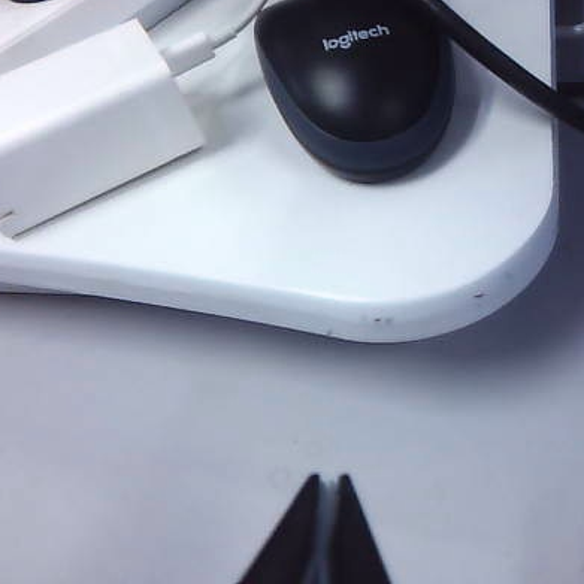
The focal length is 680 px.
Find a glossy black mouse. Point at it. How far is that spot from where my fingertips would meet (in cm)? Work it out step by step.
Where the fingertips would meet: pixel (327, 487), depth ≈ 9.6 cm
Glossy black mouse: pixel (356, 76), depth ≈ 19.5 cm
Forward = object depth - fingertip depth = 19.5 - 9.6 = 9.9 cm
Right of the fingertips ≈ -0.1 cm
Down from the fingertips ≈ -7.9 cm
Straight-line distance = √(forward² + right² + down²) = √(9.9² + (-0.1)² + (-7.9)²) = 12.7 cm
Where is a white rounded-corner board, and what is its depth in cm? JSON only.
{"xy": [396, 272], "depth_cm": 18.0}
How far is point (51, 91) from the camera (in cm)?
20.6
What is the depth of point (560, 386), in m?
0.214
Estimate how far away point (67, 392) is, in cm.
23.4
